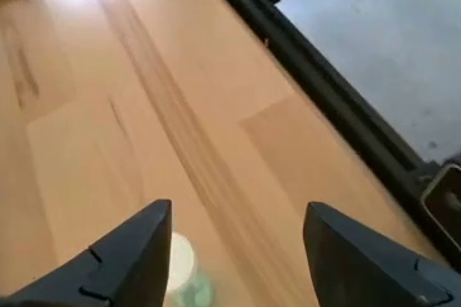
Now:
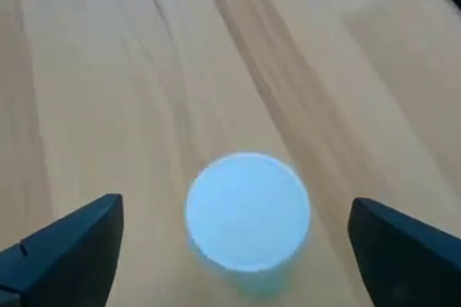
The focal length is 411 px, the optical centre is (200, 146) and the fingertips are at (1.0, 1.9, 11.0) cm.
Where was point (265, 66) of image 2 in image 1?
[192, 160]
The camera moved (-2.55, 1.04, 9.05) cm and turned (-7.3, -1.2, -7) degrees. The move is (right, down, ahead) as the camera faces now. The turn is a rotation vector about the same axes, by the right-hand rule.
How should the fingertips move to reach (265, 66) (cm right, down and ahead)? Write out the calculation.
Match in image 1: (192, 160)
Lens distortion: small
With the camera's turn undone = (192, 160) rotated by (7.3, 1.2, 7) degrees = (202, 107)
Parallax in x = 202 - 265 = -63 px
Pixels from centre = 202 - 200 = 2 px
Depth = (focal length · move right - pixels from centre · move ahead) / parallax = (411 · (-2.55) - 2 · 9.05) / (-63) = (-1048.05 - 18.1) / (-63) = -1066.15 / (-63) = 16.9 cm
Right of the camera = (x - centre x) · depth / focal length = (265 - 200) · 16.9 / 411 = 2.7 cm
Down from the camera = (y - centre y) · depth / focal length = (66 - 146) · 16.9 / 411 = -3.3 cm
From the fingertips = (right, down, depth) - fingertips = (2.7, -3.3, 16.9) - (1.0, 1.9, 11.0) = (1.7, -5.2, 5.9) cm
Would closing now pinch that exact spot? no
